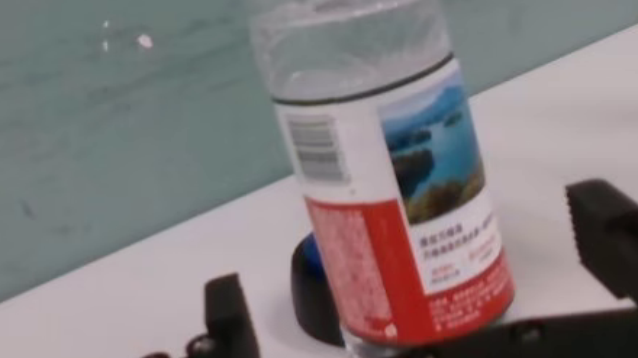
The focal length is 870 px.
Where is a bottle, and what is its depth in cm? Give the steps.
Location: (347, 22)
Edge pixels: (267, 85), (446, 29)
Span in pixels = √((446 - 267)² + (85 - 29)²) = 188 px
Physical span ≈ 6.1 cm
Distance from the camera = focal length × physical span / span in pixels = 870 × 6.1 / 188 = 28.2 cm
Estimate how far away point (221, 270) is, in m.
0.492
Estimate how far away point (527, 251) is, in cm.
41.5
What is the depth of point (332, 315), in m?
0.378
